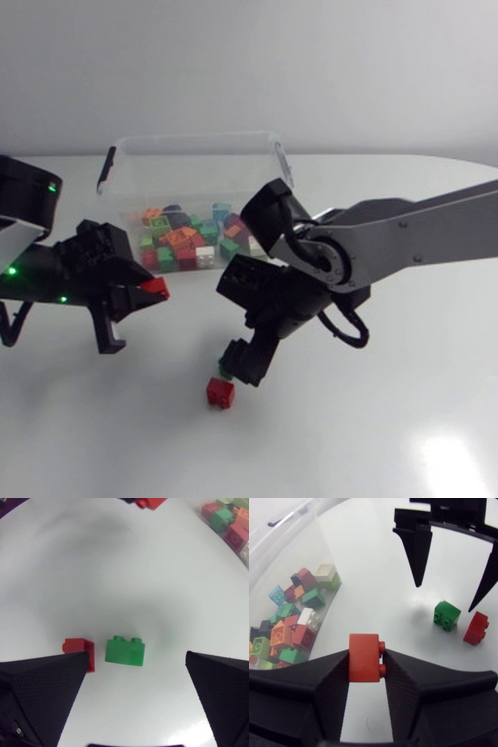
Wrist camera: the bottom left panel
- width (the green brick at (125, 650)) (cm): 2.0
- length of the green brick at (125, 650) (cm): 3.2
